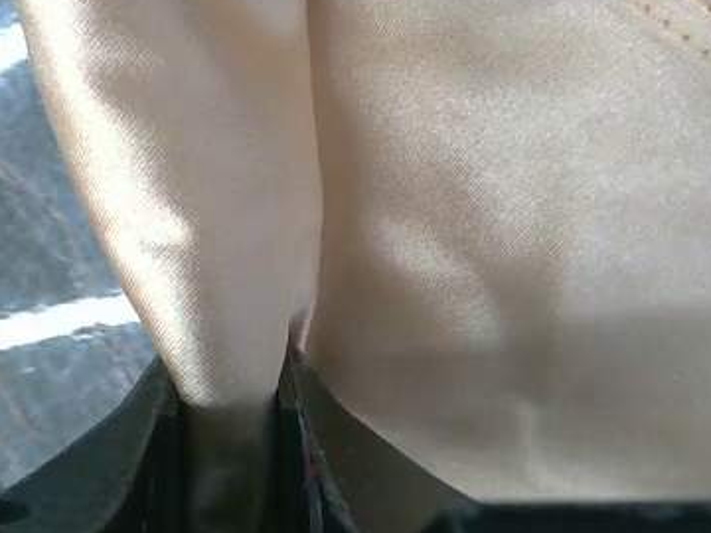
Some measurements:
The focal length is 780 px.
(1) The point at 376,212 — depth? Reply in plain English.
Solution: Somewhere near 13.8 cm.
(2) Taking depth into account, what's the distance between the point at 634,332 and the point at 552,243? Reply in plain English.
Solution: Straight line: 1.9 cm.
(3) How far is the point at 311,295 from me, looking through this camera? Reply in plain English.
Solution: I'd say 14.1 cm.
(4) Depth estimate for the point at 634,332, please. Reply in plain English.
Solution: About 12.9 cm from the camera.
(5) How far apart are the point at 295,352 and the point at 692,494 in real space, point to point? Reply in plain English.
Solution: Somewhere around 6.9 cm.
(6) what is distance of the point at 692,494 to the camera
Reply in plain English.
Solution: Maybe 13.4 cm.
